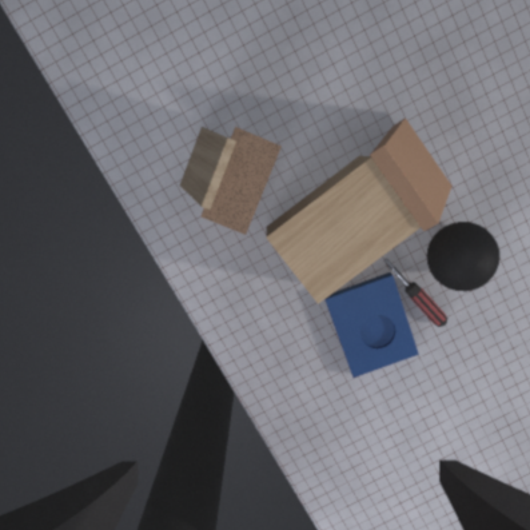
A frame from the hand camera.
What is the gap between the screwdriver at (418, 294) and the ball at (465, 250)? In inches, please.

0.7

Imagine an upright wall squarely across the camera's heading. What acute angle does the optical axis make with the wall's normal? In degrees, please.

78

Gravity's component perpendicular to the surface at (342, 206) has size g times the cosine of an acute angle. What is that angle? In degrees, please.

0

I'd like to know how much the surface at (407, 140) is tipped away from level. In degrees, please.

59

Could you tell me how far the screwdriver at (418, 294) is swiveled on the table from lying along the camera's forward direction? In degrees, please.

44

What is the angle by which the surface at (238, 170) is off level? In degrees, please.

0

